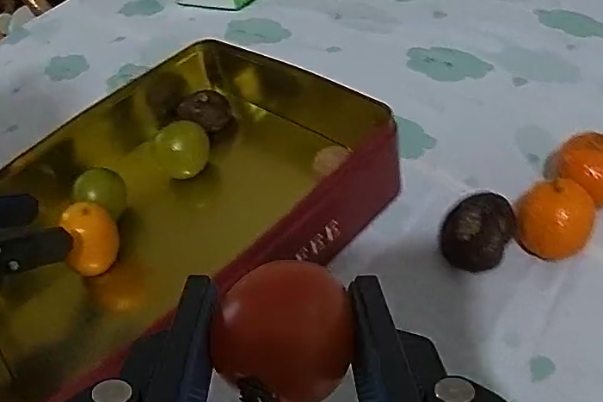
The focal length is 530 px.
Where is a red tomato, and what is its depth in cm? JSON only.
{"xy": [282, 326], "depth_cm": 10.0}
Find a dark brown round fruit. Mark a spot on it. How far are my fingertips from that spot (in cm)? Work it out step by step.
Where the fingertips would meet: pixel (286, 303), depth ≈ 12.9 cm
Dark brown round fruit: pixel (478, 230), depth ≈ 22.9 cm
Ahead = object depth − fingertip depth = 22.9 − 12.9 = 10.0 cm
Right of the fingertips ≈ 8.9 cm
Down from the fingertips ≈ -0.3 cm
Distance = √(ahead² + right² + down²) = √(10.0² + 8.9² + (-0.3)²) = 13.4 cm
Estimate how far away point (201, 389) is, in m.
0.09
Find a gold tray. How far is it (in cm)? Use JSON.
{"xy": [62, 330], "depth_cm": 25.9}
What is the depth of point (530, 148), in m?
0.29
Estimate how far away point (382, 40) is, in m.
0.41
